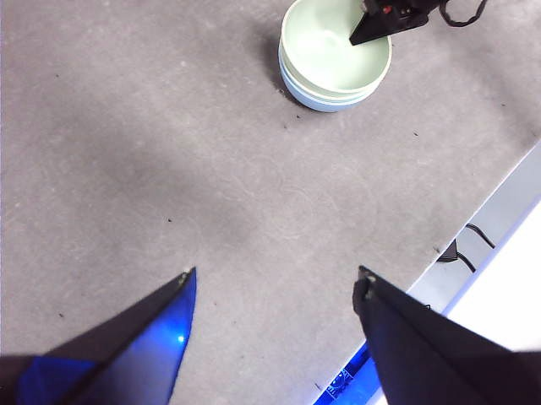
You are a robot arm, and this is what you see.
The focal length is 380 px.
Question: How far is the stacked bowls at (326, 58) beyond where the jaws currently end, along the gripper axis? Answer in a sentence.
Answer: The approach depth from the fingertips to the stacked bowls at (326, 58) is about 43 centimeters.

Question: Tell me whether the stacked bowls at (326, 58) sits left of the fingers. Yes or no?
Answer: No.

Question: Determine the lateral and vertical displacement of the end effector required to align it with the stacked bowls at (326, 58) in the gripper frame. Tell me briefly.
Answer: You'd move 7 centimeters to the right and 7 centimeters up.

